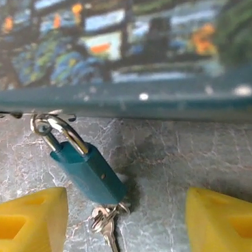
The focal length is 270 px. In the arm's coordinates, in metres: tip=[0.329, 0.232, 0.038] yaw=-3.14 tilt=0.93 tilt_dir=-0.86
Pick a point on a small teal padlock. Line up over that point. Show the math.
Small teal padlock: pixel (86, 171)
Spot straight below the gripper: (159, 193)
Offset right in the picture ≈ -0.012 m
Offset up in the picture ≈ 0.010 m
Picture right, in the arm's axes = (cos(yaw), sin(yaw)) = (cos(-3.14), sin(-3.14)) = (-1.000, -0.002)
Picture up, in the arm's axes = (-sin(yaw), cos(yaw)) = (0.002, -1.000)
Move = offset right × picture right + offset up × picture up = -0.012 × (-1.000, -0.002) + 0.010 × (0.002, -1.000) = (0.012, -0.010) m
New position = tip + move = (0.329, 0.232) + (0.012, -0.010) = (0.341, 0.222) m
Distance to move = √(0.012² + (-0.010)²) = 0.016 m
Lined up before the move (within 0.02 m)? 0.016 < 0.02, so yes
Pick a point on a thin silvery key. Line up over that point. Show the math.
Thin silvery key: pixel (108, 228)
Spot straight below the gripper: (159, 193)
Offset right in the picture ≈ -0.027 m
Offset up in the picture ≈ -0.017 m
Picture right, in the arm's axes = (cos(yaw), sin(yaw)) = (cos(-3.14), sin(-3.14)) = (-1.000, -0.002)
Picture up, in the arm's axes = (-sin(yaw), cos(yaw)) = (0.002, -1.000)
Move = offset right × picture right + offset up × picture up = -0.027 × (-1.000, -0.002) + (-0.017) × (0.002, -1.000) = (0.027, 0.017) m
New position = tip + move = (0.329, 0.232) + (0.027, 0.017) = (0.356, 0.249) m
Distance to move = √(0.027² + 0.017²) = 0.032 m
Lined up before the move (within 0.02 m)? 0.032 ≥ 0.02, so no
